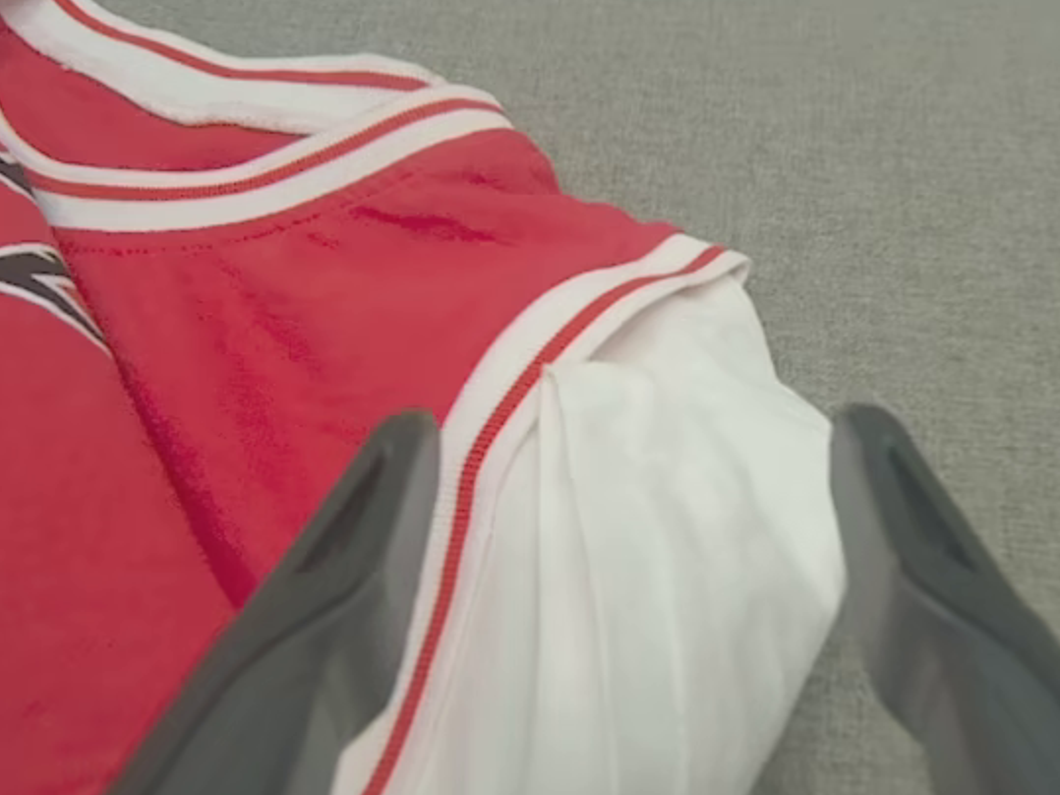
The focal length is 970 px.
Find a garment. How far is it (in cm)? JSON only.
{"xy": [347, 266], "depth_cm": 18.8}
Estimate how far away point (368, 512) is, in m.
0.089
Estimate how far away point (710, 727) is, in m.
0.115
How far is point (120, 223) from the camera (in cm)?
19.8
